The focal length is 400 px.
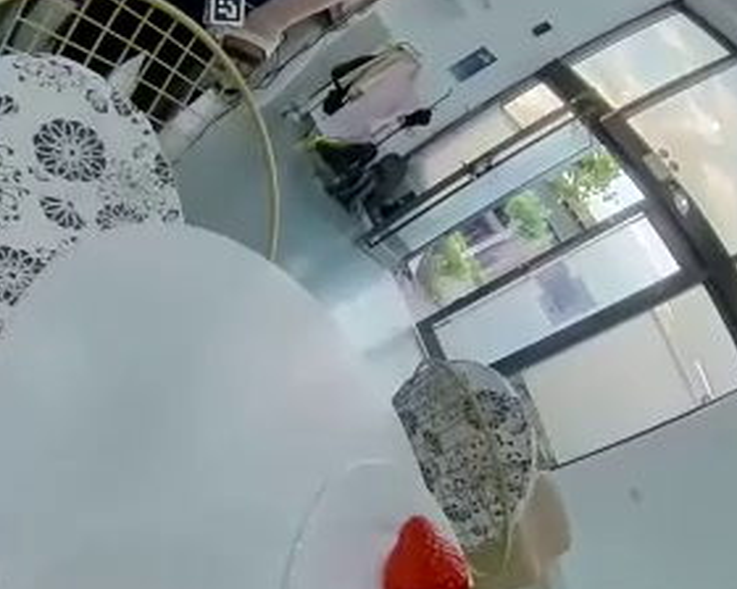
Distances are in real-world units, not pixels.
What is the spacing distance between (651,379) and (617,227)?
1332mm

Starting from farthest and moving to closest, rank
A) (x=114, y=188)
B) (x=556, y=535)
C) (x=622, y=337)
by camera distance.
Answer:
1. (x=622, y=337)
2. (x=556, y=535)
3. (x=114, y=188)

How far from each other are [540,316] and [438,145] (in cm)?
194.4

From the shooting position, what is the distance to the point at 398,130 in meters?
4.096

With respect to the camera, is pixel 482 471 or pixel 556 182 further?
pixel 556 182

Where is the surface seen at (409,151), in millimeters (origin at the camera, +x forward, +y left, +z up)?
(4273, -425, 1461)

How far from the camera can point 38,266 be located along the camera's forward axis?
0.366 m

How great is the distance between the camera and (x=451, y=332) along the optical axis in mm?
3761

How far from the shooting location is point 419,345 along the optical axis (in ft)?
11.284

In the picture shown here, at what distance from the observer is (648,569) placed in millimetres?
2412

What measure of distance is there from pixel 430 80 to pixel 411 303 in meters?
2.211

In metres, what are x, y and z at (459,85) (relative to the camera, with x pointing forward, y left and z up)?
(4.119, -0.921, 2.103)

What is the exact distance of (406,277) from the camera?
4088 mm

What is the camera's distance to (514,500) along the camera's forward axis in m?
0.642

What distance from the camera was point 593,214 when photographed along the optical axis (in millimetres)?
3676

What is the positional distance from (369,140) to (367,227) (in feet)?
2.905

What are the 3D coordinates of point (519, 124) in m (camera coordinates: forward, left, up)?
(3.968, -1.445, 1.665)

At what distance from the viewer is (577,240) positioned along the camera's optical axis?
3.606m

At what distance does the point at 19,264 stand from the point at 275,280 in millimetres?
281

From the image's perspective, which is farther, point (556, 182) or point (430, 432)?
point (556, 182)

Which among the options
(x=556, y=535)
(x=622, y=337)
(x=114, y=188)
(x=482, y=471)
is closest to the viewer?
(x=114, y=188)

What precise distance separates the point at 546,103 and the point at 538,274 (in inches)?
66.92

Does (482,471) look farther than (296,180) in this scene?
No
